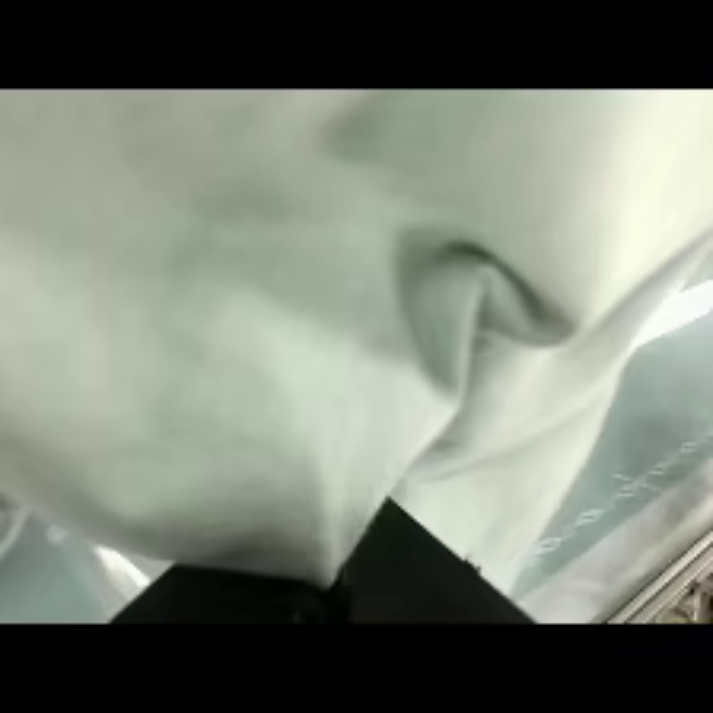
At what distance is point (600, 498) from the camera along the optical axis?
37.5 cm

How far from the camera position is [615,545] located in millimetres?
401

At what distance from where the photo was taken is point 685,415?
0.420 m

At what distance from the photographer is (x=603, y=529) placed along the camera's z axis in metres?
0.387

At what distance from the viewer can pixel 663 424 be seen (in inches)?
15.93

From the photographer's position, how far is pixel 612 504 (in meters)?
0.386

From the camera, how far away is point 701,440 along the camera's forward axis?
1.439 ft

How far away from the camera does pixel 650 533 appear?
42.5cm

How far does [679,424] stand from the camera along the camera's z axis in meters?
0.417
